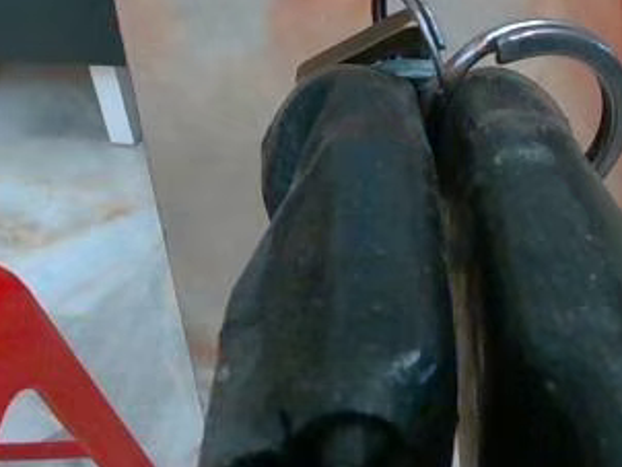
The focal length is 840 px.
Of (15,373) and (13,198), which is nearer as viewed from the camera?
(15,373)

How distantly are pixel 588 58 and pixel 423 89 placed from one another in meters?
0.045

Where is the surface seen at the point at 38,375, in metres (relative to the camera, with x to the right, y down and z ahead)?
(-0.185, 0.095, 0.595)

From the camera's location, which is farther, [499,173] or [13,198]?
[13,198]

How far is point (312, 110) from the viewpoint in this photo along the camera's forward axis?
0.088 metres

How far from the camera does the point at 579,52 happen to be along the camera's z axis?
0.128 metres

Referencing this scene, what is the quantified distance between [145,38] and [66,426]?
1.692 feet

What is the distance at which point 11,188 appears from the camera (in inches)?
49.42

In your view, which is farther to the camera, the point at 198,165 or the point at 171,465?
the point at 171,465

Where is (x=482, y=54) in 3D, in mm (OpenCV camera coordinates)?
(24, -26, 114)

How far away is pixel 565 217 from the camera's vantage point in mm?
63

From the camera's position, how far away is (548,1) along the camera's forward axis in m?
0.187

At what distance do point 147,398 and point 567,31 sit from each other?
3.051 ft

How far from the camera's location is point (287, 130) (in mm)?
91

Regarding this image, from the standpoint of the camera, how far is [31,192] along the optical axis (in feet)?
4.089

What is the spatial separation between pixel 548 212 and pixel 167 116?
0.167 metres

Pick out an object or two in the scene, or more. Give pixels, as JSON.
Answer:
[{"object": "held keys", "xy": [524, 62]}]

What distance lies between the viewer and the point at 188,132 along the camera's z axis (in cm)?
22.2
